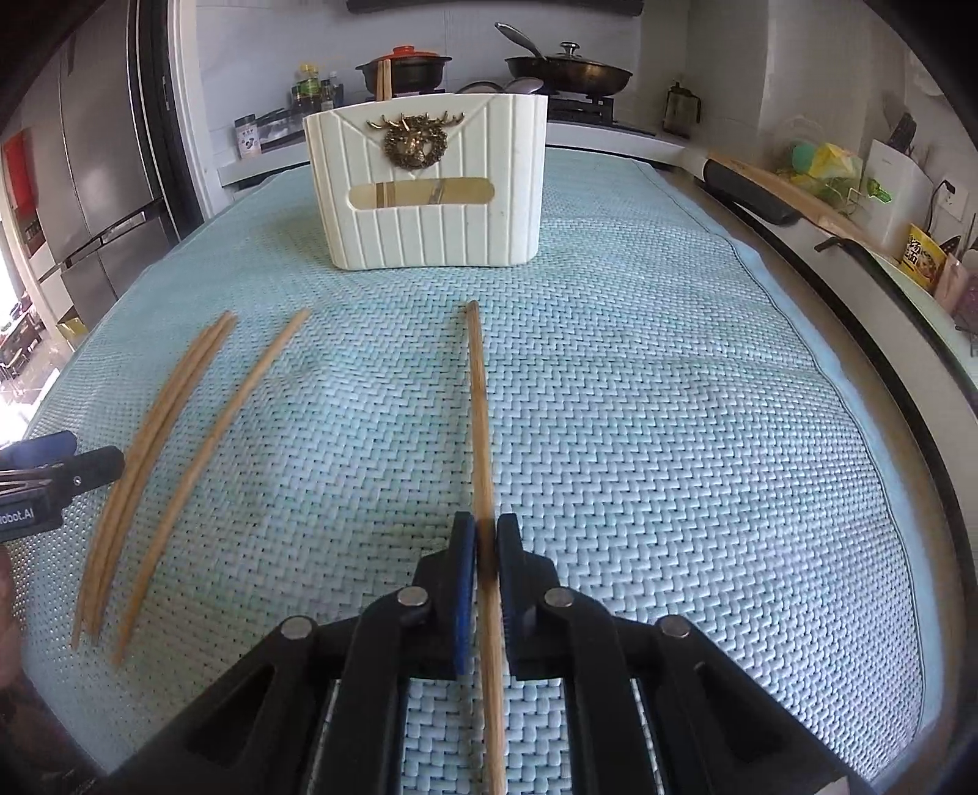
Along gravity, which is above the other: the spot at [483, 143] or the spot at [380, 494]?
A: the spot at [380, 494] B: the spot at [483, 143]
B
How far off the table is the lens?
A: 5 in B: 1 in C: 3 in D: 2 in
A
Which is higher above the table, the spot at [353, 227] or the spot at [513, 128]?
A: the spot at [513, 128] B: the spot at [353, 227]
A
